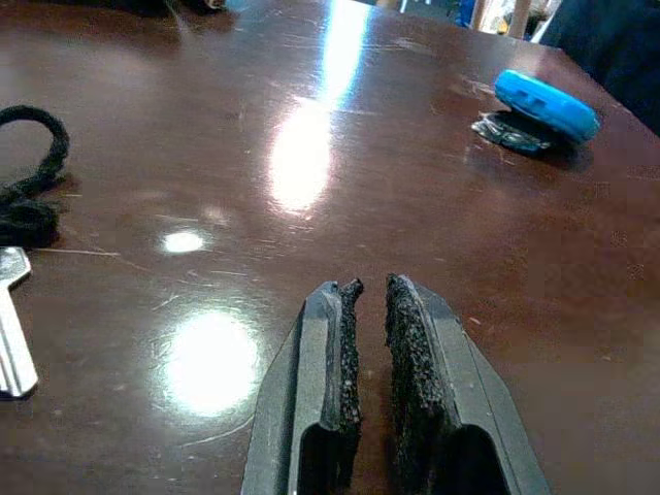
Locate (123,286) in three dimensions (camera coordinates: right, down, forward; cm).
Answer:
(-6.6, 1.4, 13.2)

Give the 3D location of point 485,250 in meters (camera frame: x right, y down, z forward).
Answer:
(0.067, 0.004, 0.181)

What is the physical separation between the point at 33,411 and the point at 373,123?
0.23 meters

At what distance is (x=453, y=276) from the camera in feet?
0.54

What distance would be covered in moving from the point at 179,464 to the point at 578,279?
16.4 cm

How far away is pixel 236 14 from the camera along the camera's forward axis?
1.336ft

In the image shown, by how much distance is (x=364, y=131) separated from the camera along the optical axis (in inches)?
10.11

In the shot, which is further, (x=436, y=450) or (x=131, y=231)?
(x=131, y=231)

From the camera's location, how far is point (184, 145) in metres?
0.20

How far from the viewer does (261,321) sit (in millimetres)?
130

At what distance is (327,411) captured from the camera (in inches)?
2.72

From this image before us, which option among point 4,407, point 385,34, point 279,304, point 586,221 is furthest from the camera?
point 385,34

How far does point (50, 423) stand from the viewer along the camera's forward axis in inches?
3.86

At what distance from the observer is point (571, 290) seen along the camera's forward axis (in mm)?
170

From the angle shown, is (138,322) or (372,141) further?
(372,141)

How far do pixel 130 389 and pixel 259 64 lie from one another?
0.27 m

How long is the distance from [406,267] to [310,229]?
0.04 metres
